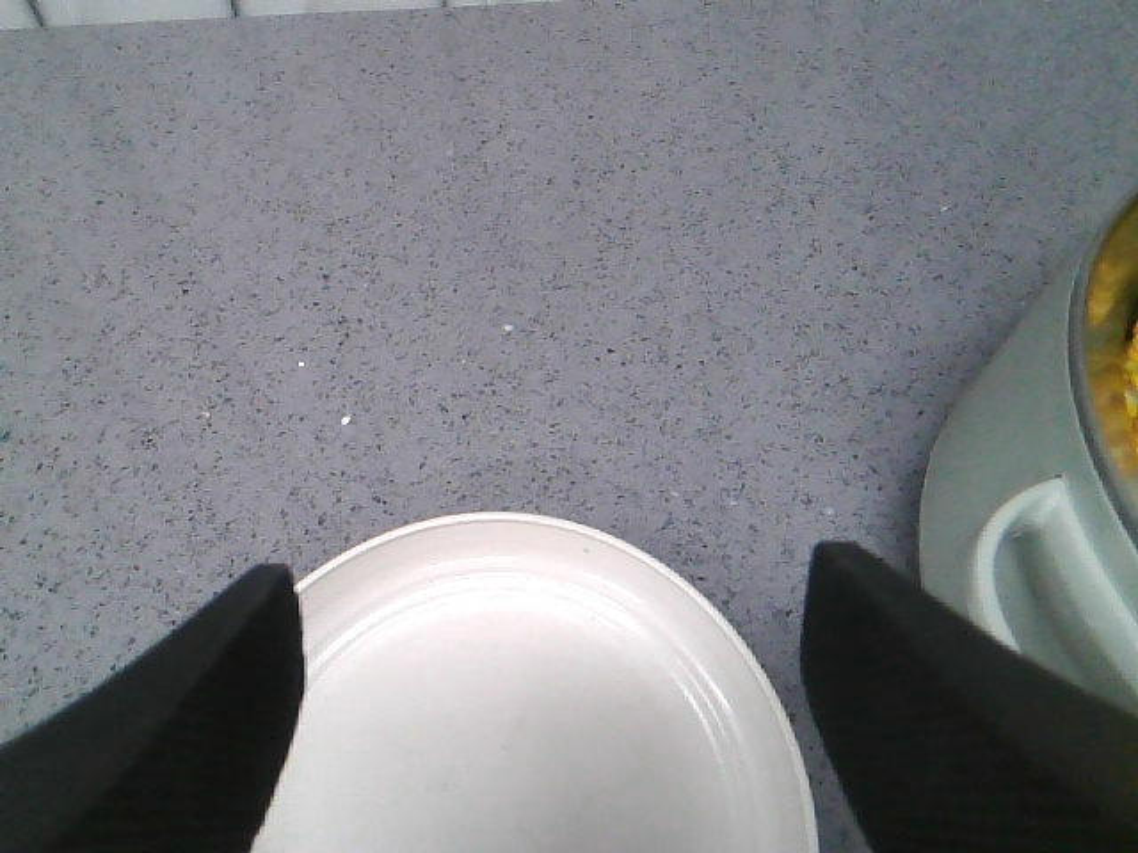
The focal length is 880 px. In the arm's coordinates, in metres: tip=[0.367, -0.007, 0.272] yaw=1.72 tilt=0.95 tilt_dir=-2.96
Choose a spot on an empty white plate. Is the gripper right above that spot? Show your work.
Empty white plate: pixel (536, 713)
Where the gripper would land: (559, 814)
Error right in the picture ≈ -0.007 m
Error up in the picture ≈ 0.031 m
Picture right, in the arm's axes = (cos(yaw), sin(yaw)) = (cos(1.72), sin(1.72)) = (-0.149, 0.989)
Picture up, in the arm's axes = (-sin(yaw), cos(yaw)) = (-0.989, -0.149)
Move = error right × picture right + error up × picture up = -0.007 × (-0.149, 0.989) + 0.031 × (-0.989, -0.149) = (-0.030, -0.012) m
Target = tip + move = (0.367, -0.007) + (-0.030, -0.012) = (0.337, -0.019) m
Length of the move = √((-0.030)² + (-0.012)²) = 0.032 m
Lined up (within 0.02 m)? 0.032 ≥ 0.02, so no
